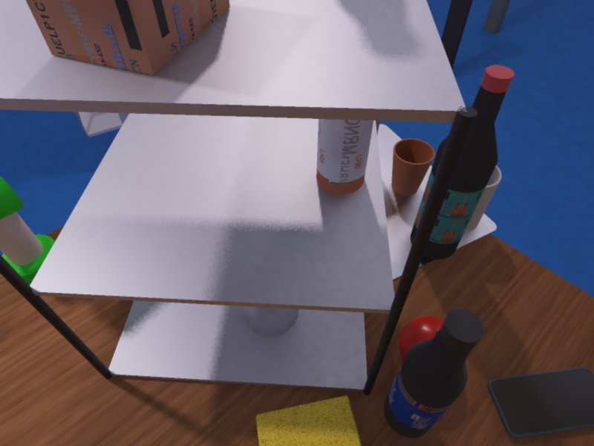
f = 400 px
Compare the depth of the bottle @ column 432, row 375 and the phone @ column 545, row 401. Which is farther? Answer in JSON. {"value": "phone"}
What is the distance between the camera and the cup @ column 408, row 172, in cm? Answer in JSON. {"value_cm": 69.4}
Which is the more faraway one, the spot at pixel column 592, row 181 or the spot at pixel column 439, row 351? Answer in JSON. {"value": "spot at pixel column 592, row 181"}
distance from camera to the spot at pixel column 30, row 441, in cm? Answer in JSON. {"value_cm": 48.6}
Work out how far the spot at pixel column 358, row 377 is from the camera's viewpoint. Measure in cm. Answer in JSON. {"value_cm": 52.2}
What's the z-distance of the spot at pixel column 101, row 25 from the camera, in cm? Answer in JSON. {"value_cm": 21.7}
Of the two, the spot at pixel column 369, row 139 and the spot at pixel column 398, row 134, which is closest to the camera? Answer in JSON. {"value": "spot at pixel column 369, row 139"}
